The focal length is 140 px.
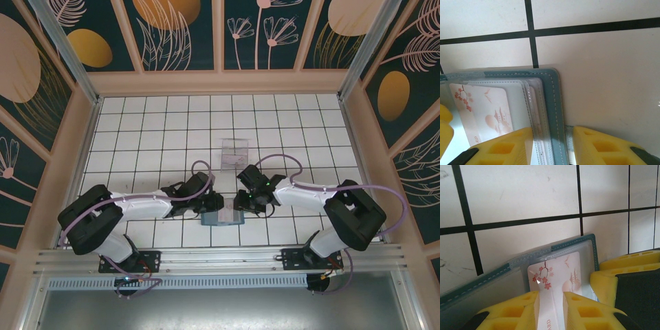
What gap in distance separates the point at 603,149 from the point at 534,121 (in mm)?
46

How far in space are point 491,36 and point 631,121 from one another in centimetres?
10.2

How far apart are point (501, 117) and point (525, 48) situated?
5.6 centimetres

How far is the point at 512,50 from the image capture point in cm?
8.8

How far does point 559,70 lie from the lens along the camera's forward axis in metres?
0.081

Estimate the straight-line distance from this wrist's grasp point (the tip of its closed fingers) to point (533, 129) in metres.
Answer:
0.014

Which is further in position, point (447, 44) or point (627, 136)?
point (447, 44)

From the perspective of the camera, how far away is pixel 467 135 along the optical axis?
5.20 inches

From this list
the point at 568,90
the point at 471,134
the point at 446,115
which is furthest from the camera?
the point at 471,134

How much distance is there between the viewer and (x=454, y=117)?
0.418 feet

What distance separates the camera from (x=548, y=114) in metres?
0.091

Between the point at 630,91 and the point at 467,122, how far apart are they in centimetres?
13.2

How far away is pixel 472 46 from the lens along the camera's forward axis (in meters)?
0.100

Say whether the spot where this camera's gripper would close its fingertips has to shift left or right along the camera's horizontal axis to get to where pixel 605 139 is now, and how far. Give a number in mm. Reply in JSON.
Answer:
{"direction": "right", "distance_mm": 26}

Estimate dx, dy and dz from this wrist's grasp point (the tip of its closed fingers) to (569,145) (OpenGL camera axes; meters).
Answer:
(0.012, -0.011, -0.006)

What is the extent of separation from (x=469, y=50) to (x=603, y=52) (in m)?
0.096

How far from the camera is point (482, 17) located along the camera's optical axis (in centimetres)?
8.8

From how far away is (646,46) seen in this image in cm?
6.1

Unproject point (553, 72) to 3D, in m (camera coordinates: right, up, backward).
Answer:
(0.002, 0.007, -0.082)

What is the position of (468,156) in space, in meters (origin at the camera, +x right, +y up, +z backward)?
(-0.035, -0.031, -0.057)

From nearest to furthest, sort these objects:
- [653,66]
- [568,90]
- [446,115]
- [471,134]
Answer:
[653,66]
[568,90]
[446,115]
[471,134]

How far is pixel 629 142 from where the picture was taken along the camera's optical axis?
0.216 ft

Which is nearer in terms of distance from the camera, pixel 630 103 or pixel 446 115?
pixel 630 103

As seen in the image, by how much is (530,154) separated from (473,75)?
0.072 meters

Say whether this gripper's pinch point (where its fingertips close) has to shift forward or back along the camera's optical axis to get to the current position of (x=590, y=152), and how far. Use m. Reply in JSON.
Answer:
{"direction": "back", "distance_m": 0.035}

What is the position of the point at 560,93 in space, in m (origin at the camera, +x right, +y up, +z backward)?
(0.007, -0.006, -0.086)

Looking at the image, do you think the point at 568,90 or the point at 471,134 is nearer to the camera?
the point at 568,90
